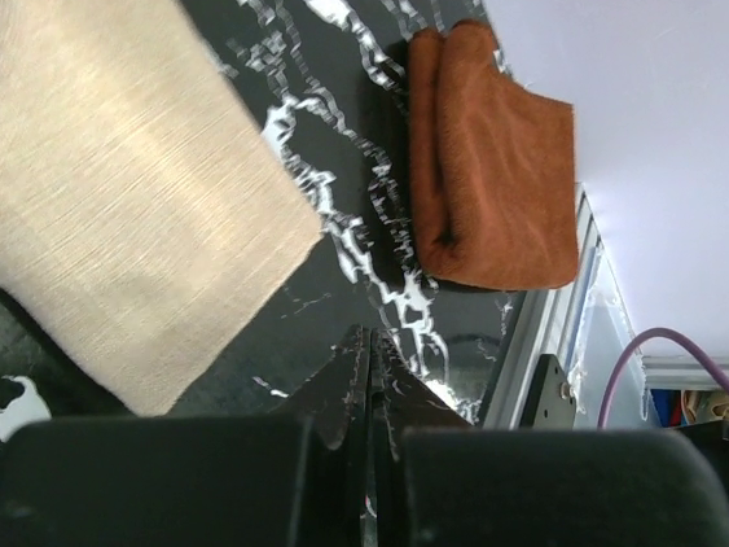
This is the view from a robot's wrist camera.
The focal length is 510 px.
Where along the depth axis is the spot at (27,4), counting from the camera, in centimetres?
Approx. 12.0 cm
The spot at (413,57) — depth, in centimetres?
Approx. 28.4 cm
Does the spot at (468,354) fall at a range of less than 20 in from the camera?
Yes
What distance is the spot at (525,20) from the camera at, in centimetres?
Approx. 42.2 cm
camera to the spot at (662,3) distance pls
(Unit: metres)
Approx. 0.377 m
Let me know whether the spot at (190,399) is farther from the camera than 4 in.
Yes
